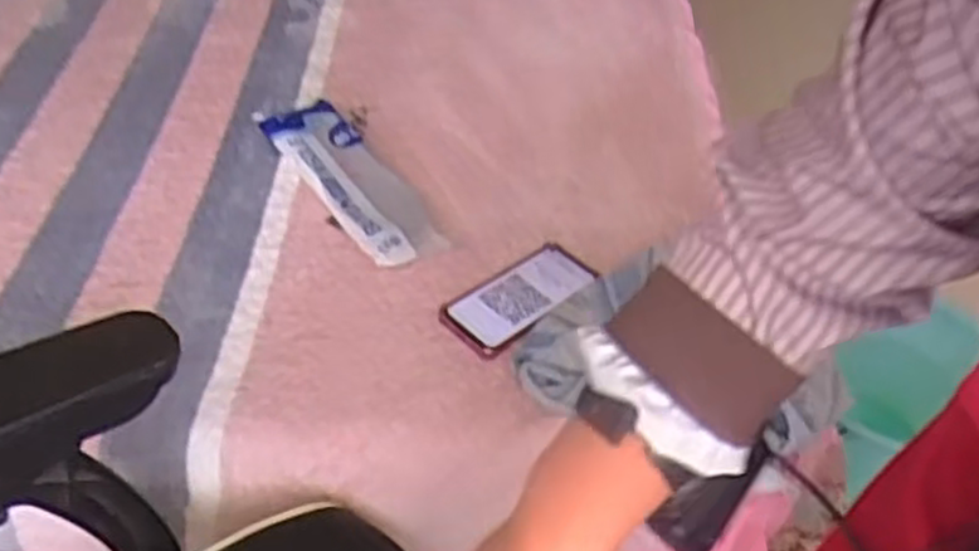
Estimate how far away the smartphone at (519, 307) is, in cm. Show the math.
Edges: (459, 337), (571, 254)
Real size across the line of sight ~ 14.1 cm
Size in the image = sqrt((571 - 459)**2 + (337 - 254)**2) = 139 px
Focal length ~ 940 px
Depth = focal length * real size / size in the image = 940 * 14.1 / 139 = 95.4 cm
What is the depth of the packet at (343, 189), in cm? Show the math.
Edges: (254, 113), (448, 245)
Real size across the line of sight ~ 26.7 cm
Size in the image = sqrt((448 - 254)**2 + (245 - 113)**2) = 235 px
Depth = focal length * real size / size in the image = 940 * 26.7 / 235 = 106.8 cm
